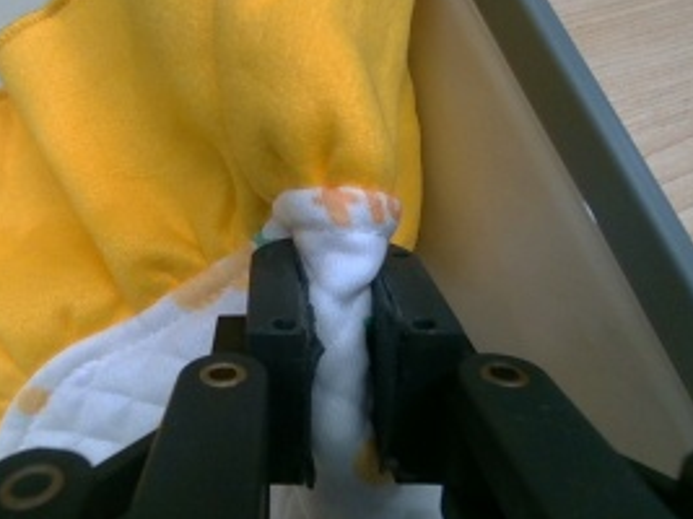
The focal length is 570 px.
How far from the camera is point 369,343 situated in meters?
0.091

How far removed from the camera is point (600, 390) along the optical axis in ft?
0.372

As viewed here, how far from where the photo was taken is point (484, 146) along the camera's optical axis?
12.3 cm

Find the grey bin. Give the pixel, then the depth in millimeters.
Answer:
(613, 203), 100 millimeters

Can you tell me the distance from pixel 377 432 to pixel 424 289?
0.023m

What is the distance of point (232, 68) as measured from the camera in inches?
3.36

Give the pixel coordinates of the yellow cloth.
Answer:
(149, 138)

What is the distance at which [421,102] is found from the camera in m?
0.137

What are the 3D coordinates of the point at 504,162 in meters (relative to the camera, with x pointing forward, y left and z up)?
(0.119, -0.032, 0.020)

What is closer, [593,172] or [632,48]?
[593,172]

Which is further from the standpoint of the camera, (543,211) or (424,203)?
(424,203)

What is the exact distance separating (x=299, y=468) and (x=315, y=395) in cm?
1.1

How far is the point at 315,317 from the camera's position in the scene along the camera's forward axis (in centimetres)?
9.0

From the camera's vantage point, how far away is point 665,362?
3.91 inches

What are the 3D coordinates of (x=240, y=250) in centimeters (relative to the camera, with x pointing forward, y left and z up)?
(11.9, 2.3, 0.2)

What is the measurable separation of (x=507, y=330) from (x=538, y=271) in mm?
21

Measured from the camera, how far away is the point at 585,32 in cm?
22.1

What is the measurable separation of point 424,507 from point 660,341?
4.7 centimetres

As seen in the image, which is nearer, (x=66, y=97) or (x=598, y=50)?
(x=66, y=97)
